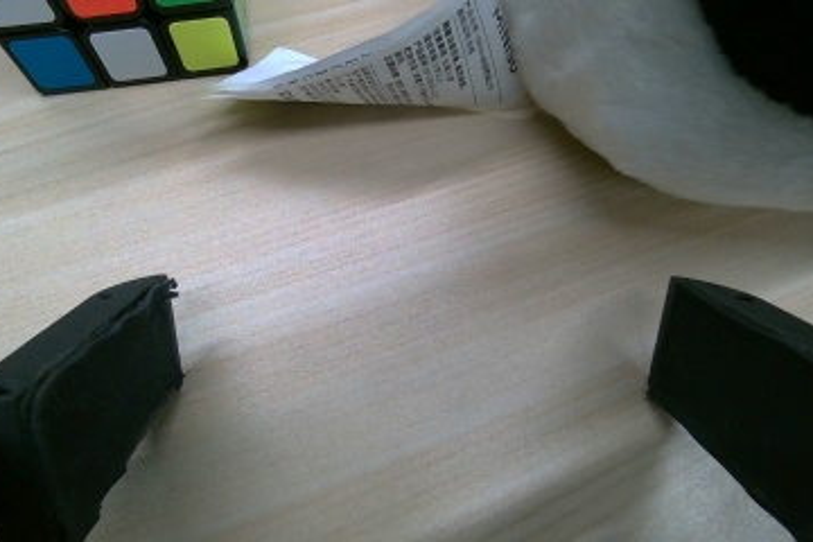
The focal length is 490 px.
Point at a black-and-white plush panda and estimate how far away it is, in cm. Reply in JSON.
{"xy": [696, 84], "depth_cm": 7.6}
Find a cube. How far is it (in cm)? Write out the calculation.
Pixel: (82, 44)
Opposite edges: (3, 47), (247, 47)
Apparent size = 247 − 3 = 244 px
Actual size ≈ 5.7 cm
Distance = focal length × actual size / apparent size = 490 × 5.7 / 244 = 11.4 cm
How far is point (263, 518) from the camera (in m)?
0.086
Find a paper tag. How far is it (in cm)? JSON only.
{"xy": [441, 62], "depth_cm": 10.8}
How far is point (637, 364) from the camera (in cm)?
9.8
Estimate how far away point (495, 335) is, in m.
0.101
